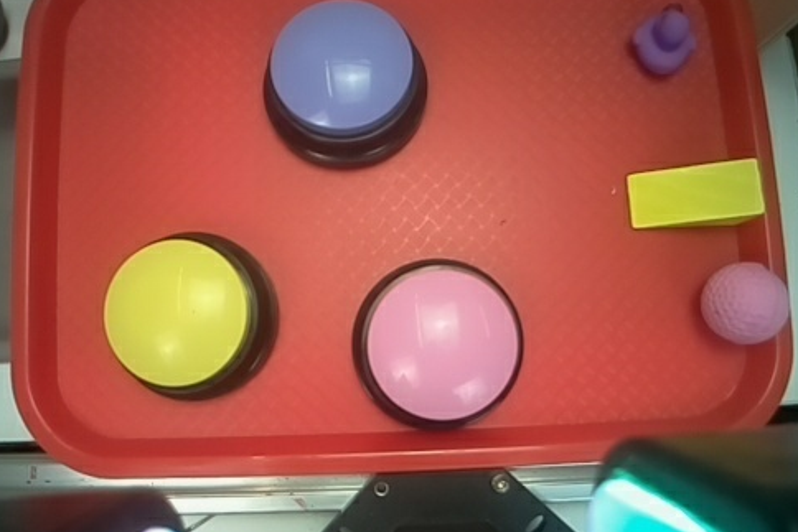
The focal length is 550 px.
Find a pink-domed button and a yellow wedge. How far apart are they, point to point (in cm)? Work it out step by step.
Pink-domed button: pixel (439, 341), depth ≈ 26.4 cm
Yellow wedge: pixel (696, 193), depth ≈ 28.6 cm
Gap in the image plane ≈ 16.1 cm
Depth gap = 28.6 − 26.4 = 2.2 cm
Straight-line distance = √(gap in the image plane² + depth gap²) = √(16.1² + 2.2²) = 16.2 cm
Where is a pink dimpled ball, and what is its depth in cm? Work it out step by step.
Pixel: (742, 303)
Edge pixels: (701, 303), (788, 303)
Size in pixels = 788 − 701 = 87 px
True size ≈ 4.2 cm
Depth = focal length × true size ÷ size in pixels = 550 × 4.2 ÷ 87 = 26.6 cm
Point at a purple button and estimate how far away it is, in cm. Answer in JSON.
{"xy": [343, 78], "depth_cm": 27.0}
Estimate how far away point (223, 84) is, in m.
0.30
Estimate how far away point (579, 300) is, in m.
0.30
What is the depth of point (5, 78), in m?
0.30
